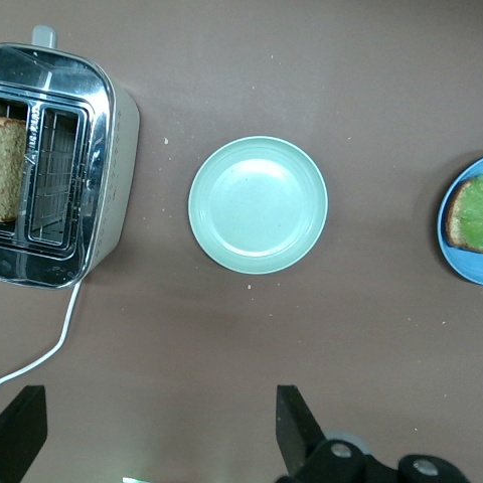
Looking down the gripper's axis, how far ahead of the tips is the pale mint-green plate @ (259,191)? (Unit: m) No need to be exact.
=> 0.42 meters
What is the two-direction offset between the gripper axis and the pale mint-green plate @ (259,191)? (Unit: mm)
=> 114 millimeters to the right, then 105 millimeters up
